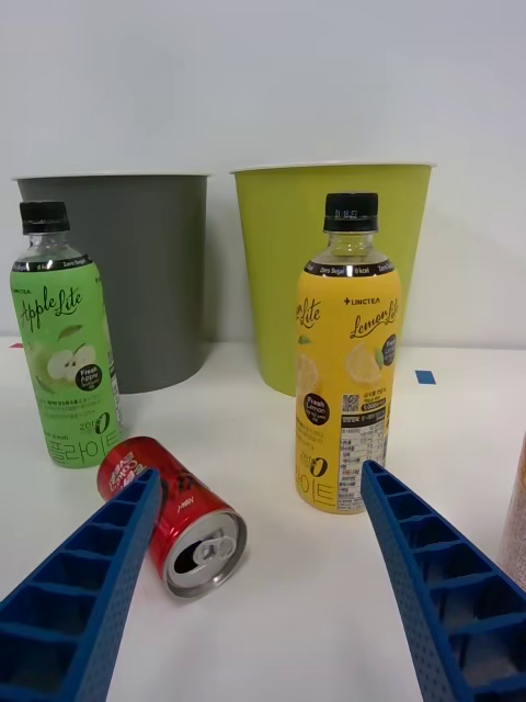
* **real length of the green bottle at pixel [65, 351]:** 8.0 in
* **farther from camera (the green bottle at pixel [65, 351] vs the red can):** the green bottle
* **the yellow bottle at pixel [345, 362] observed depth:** 9.9 in
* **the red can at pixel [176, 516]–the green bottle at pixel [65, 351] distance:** 6.0 in
